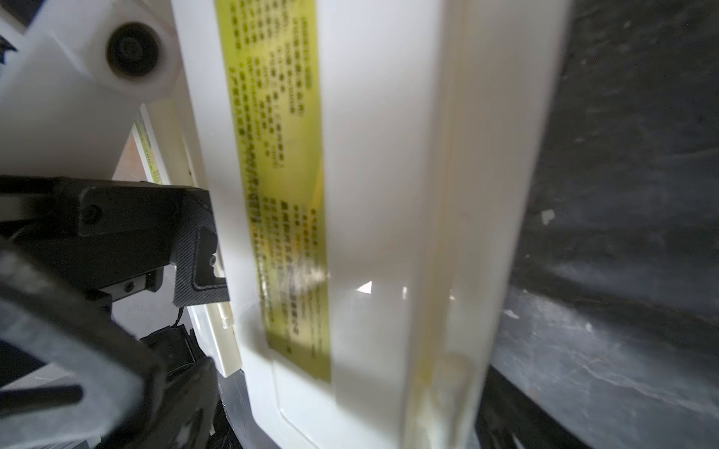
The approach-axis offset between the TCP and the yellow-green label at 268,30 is 0.3 in.
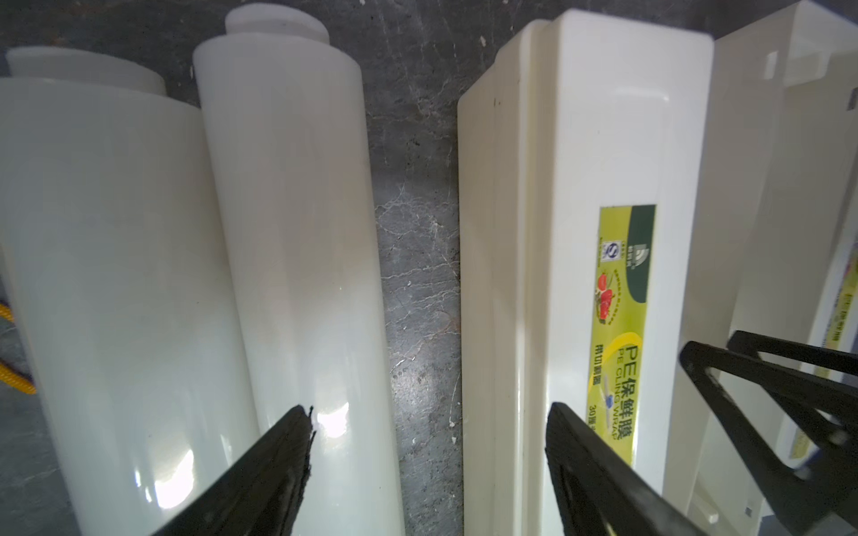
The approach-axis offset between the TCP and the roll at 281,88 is 2.3 in.
